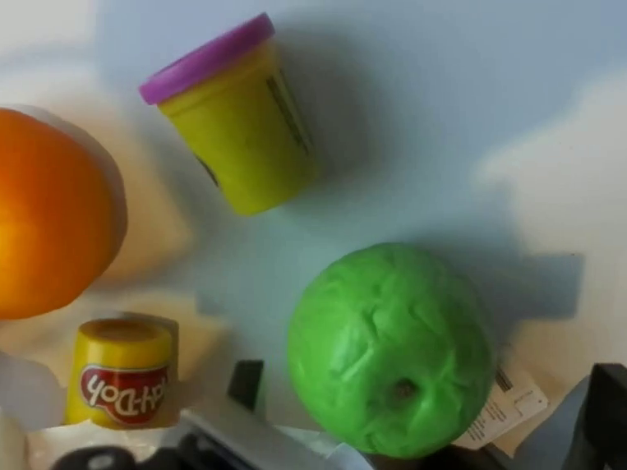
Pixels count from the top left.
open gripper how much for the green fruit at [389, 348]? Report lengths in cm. 7.6
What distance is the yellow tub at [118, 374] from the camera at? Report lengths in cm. 23.7
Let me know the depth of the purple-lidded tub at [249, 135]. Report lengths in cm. 19.9
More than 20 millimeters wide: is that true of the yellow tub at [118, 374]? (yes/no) yes
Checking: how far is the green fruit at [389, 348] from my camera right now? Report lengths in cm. 19.8
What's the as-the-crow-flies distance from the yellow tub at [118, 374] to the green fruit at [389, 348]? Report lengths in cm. 10.9
